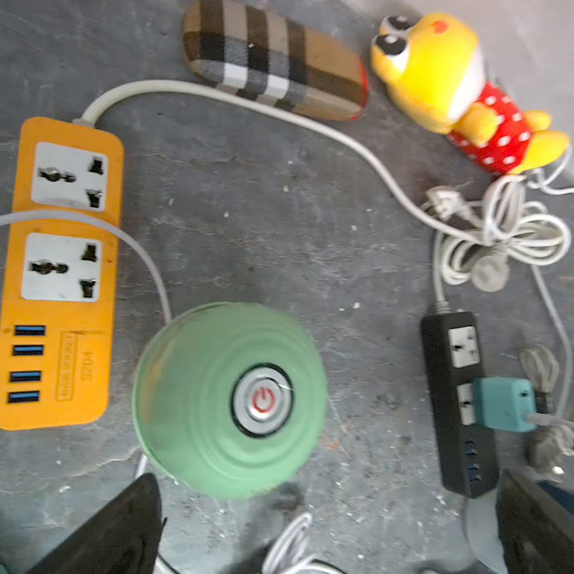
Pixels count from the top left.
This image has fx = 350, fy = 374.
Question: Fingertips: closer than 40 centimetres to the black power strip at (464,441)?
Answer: Yes.

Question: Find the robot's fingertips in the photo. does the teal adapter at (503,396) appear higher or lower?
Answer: Higher.

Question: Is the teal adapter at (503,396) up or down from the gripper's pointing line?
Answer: down

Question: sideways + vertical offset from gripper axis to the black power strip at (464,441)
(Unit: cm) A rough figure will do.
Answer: right by 12 and down by 17

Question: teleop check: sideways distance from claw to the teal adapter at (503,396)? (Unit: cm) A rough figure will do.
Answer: right by 15

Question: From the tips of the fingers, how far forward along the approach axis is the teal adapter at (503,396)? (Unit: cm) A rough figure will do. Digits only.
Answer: 17

